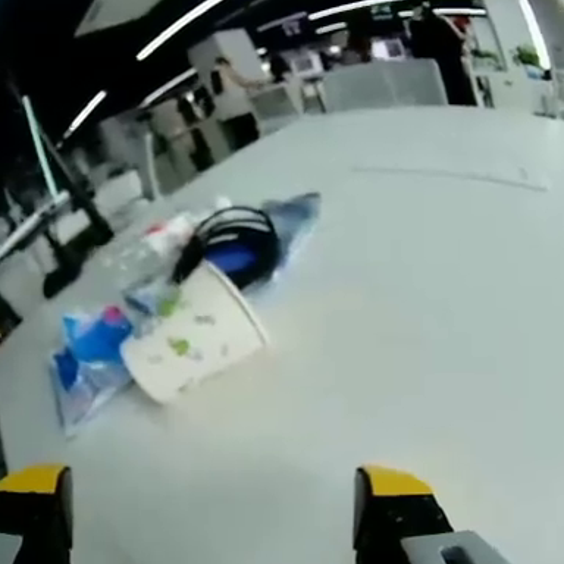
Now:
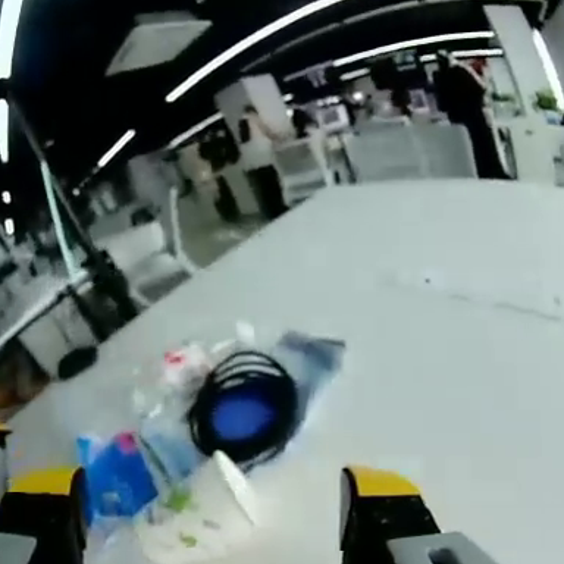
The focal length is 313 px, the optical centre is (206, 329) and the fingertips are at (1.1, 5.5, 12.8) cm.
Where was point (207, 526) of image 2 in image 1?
[200, 322]
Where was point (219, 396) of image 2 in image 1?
[204, 252]
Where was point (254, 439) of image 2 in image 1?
[242, 271]
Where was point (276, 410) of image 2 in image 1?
[260, 255]
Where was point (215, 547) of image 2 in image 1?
[211, 353]
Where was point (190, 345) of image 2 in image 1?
[172, 218]
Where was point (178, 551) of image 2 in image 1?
[168, 362]
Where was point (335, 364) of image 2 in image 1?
[313, 213]
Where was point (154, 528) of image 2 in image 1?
[142, 341]
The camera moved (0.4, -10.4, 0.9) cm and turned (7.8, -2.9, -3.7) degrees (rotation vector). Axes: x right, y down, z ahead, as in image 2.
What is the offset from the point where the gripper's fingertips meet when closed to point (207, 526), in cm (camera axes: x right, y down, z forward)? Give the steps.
Same point in image 1: (200, 322)
Lens distortion: too large to triangulate
Depth ≈ 16.2 cm
Right of the camera ≈ 0.1 cm
Down from the camera ≈ 12.0 cm
Offset = (right, down, depth) - fingertips = (0.1, 12.0, 16.2) - (1.1, 5.5, 12.8) = (-1.0, 6.5, 3.4) cm
Would closing now pinch that exact spot? no
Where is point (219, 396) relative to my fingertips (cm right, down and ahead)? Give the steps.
Same point in image 1: (204, 252)
Lens distortion: small
Without the rotation = (204, 252) rotated by (-7.8, 2.9, 3.7) degrees = (223, 296)
Parallax in y = 296 - 396 = -100 px
Pixels from centre = 296 - 329 = -33 px
Depth = (focal length × move down - pixels from centre × move ahead) / parallax = (313 × (-10.4) - (-33) × 0.9) / (-100) = (-3255.2 - (-29.7)) / (-100) = -3225.5 / (-100) = 32.3 cm
Right of the camera ≈ 1.4 cm
Down from the camera ≈ 7.1 cm
Offset = (right, down, depth) - fingertips = (1.4, 7.1, 32.3) - (1.1, 5.5, 12.8) = (0.3, 1.6, 19.5) cm
Would closing now pinch that exact spot? no
